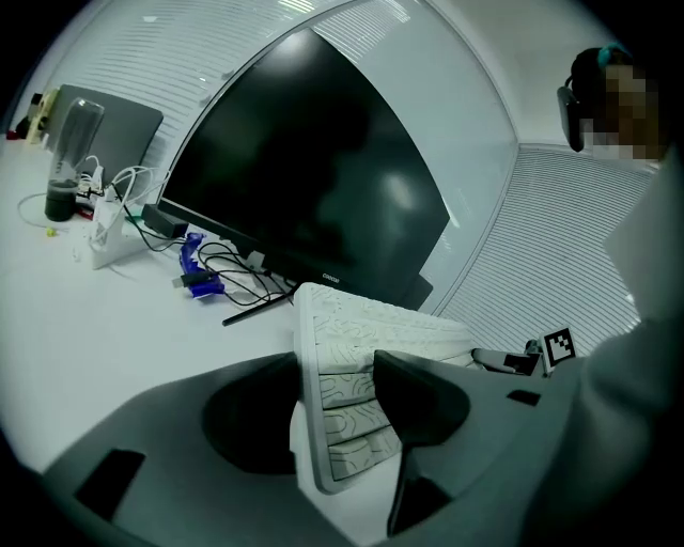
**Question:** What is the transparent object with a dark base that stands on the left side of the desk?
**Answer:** A clear bottle.

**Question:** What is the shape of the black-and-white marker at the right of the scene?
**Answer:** The marker is square.

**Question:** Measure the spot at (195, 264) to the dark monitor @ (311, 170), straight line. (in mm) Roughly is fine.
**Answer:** 239

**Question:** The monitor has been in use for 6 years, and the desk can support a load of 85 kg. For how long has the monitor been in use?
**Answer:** The monitor has been in use for 6 years.

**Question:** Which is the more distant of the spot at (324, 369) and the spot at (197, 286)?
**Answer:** spot at (197, 286)

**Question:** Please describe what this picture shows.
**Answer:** A wide-angle view from a gripper shows a white desk with a dark monitor, a pale patterned keyboard held near the gripper's jaws, tangled cables and a clear bottle, with a person partly visible at the right.

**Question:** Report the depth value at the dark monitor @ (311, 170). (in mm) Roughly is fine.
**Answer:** 224

